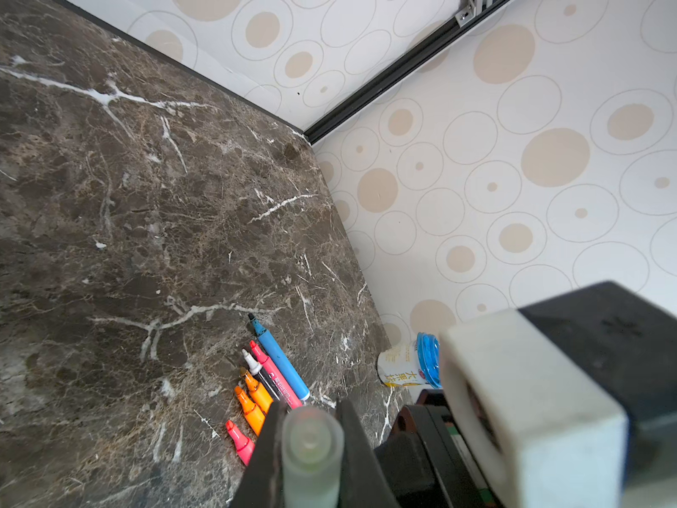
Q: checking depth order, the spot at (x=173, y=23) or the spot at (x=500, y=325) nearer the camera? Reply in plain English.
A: the spot at (x=500, y=325)
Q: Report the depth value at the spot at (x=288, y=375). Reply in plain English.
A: Looks like 33.1 cm.
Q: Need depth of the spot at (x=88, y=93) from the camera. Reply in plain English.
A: It's roughly 24.6 cm from the lens.
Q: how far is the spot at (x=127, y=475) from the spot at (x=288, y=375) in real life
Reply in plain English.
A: It's about 17.5 cm.
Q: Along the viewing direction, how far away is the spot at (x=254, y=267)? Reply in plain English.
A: I'd say 36.4 cm.
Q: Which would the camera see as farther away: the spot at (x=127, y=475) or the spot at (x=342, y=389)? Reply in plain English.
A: The spot at (x=342, y=389) sits farther back.
